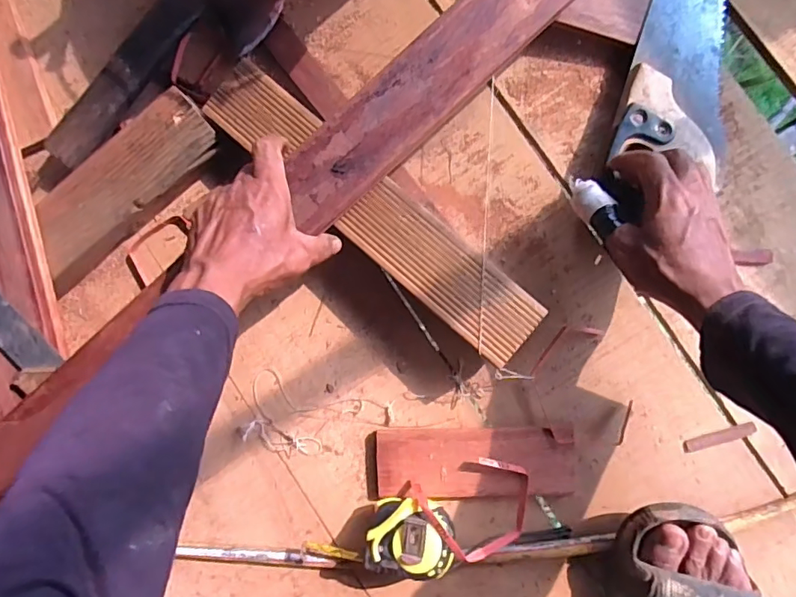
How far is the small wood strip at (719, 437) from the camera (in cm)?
47.5
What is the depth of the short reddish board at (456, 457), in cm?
48.7
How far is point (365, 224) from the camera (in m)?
0.452
